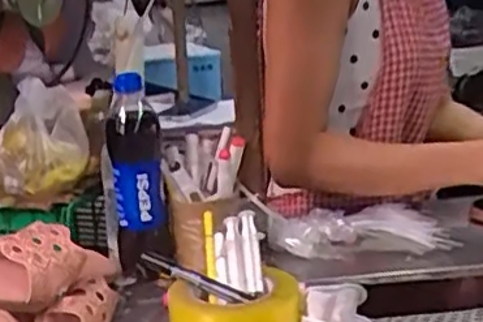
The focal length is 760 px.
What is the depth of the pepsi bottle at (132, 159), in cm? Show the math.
Edge pixels: (122, 71), (134, 269)
True size: about 22.7 cm
Apparent size = sqrt((134 - 122)^2 + (269 - 71)^2) = 198 px
Depth = focal length * true size / apparent size = 760 * 22.7 / 198 = 87.1 cm
